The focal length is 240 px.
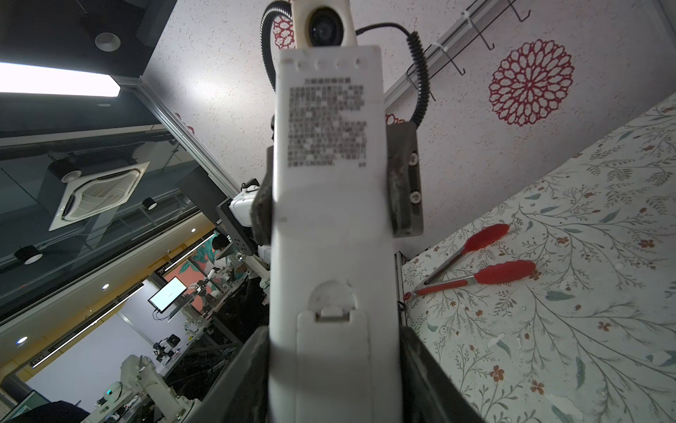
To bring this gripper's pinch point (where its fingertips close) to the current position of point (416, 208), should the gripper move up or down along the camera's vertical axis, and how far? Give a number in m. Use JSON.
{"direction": "up", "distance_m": 0.049}

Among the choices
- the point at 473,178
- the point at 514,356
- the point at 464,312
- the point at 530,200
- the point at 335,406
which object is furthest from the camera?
the point at 473,178

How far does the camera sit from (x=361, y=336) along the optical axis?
0.261 ft

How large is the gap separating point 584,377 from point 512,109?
1.754 feet

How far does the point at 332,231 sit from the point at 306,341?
1.40 inches

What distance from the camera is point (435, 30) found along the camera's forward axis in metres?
0.557

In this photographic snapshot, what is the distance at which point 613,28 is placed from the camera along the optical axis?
1.640 feet

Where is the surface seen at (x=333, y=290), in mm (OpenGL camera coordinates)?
(-1, -28, -83)

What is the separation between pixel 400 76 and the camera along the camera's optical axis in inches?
23.76

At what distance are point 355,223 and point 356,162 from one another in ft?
0.071

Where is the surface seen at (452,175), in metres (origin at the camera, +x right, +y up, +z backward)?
(0.324, 0.076, -0.655)

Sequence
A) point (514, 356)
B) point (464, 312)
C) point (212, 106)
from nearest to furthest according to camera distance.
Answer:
point (514, 356) → point (464, 312) → point (212, 106)

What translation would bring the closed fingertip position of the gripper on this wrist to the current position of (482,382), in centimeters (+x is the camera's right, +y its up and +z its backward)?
(20.3, -17.9, -23.0)

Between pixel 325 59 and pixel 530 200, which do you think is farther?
pixel 530 200

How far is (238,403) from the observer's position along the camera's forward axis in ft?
0.208

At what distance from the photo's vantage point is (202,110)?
2.420 feet

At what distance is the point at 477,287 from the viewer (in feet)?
1.467

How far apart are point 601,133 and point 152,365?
1534 mm

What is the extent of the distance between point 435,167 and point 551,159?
10.89 inches

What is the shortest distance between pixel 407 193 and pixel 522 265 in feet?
1.364

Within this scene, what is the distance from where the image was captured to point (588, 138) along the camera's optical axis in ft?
1.869

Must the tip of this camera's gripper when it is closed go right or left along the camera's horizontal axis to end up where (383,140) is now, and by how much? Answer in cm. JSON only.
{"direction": "right", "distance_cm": 2.0}

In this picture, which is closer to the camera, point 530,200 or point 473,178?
point 530,200

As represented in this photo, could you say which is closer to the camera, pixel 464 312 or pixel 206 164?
pixel 464 312

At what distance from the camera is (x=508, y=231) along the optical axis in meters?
0.490

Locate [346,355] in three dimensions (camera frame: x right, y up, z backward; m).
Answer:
(0.004, -0.047, -0.079)

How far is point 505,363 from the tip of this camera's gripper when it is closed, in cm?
36.0
